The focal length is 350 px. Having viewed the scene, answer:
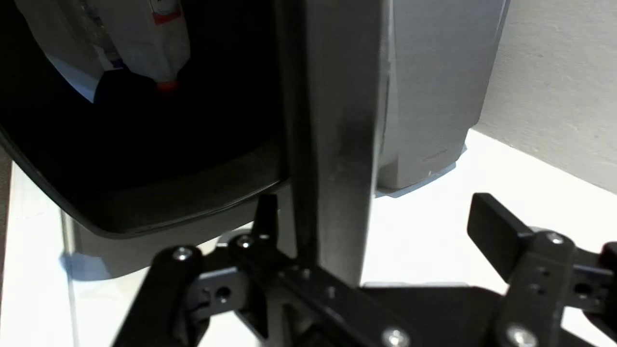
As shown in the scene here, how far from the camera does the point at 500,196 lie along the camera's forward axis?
46.8 centimetres

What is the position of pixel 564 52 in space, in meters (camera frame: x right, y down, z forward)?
(0.320, -0.153, 0.446)

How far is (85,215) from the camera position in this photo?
0.30m

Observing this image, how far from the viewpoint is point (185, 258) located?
0.341 feet

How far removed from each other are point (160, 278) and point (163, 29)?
0.54m

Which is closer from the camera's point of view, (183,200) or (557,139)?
(183,200)

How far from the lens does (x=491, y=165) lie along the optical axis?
519mm

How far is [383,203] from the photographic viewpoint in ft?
1.52

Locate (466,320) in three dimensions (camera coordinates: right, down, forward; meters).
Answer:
(0.037, 0.035, 0.084)

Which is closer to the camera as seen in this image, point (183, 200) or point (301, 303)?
point (301, 303)

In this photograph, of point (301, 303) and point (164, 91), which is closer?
point (301, 303)

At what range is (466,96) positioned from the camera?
44.7 cm

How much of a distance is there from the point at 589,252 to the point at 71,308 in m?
0.41

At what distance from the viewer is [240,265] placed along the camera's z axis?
0.349 ft

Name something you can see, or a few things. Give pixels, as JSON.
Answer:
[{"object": "lid", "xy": [344, 159]}]

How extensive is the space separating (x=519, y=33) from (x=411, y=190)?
258 mm

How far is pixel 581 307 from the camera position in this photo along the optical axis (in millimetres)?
115
